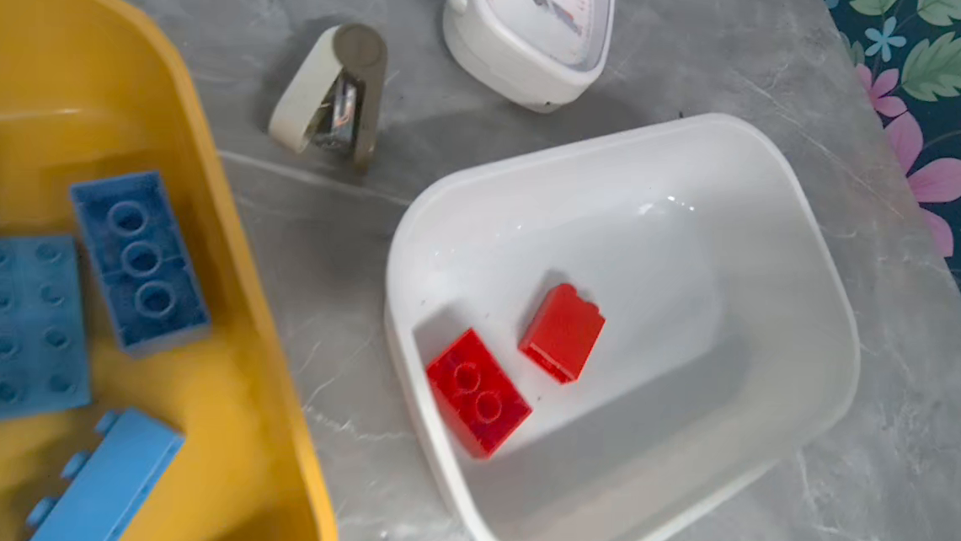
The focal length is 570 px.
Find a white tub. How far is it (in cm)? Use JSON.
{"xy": [808, 231], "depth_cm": 31.3}
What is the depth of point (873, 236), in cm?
44.5
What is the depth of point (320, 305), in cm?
26.2
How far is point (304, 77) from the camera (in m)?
0.261
